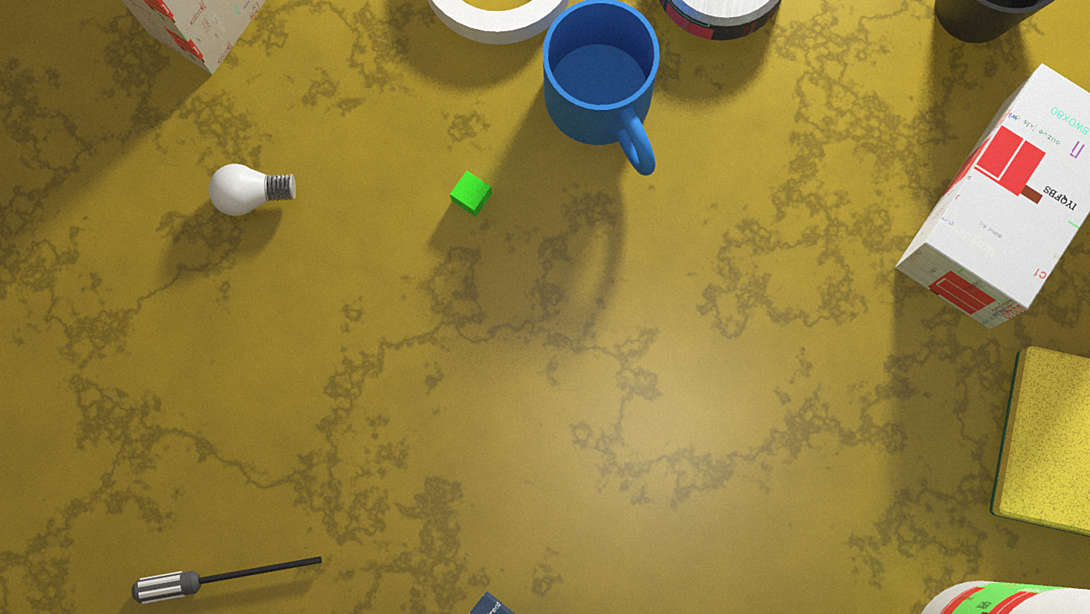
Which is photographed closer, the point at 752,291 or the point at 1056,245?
the point at 1056,245

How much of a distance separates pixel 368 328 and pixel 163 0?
23.3 centimetres

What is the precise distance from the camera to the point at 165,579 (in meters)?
0.864

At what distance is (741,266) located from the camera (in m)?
0.905

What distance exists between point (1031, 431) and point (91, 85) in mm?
630

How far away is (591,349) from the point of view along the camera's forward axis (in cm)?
89.8

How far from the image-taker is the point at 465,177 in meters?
0.898

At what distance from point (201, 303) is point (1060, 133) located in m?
0.532

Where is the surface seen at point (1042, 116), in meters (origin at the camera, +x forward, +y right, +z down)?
(0.840, 0.291, -0.112)

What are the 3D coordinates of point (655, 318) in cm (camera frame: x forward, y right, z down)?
(90.0, 6.9, 0.7)

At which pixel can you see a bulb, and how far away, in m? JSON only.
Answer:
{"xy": [247, 188], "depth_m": 0.888}

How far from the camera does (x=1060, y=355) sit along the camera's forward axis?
869 millimetres

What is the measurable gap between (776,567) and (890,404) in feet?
0.406

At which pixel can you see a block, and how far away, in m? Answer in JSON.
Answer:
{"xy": [471, 193], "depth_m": 0.896}

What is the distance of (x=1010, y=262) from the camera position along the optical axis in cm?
82.6

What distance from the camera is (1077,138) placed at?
0.838 m

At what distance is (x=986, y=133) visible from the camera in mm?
898

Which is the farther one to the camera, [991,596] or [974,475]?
[974,475]

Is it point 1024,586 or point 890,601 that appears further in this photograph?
point 890,601
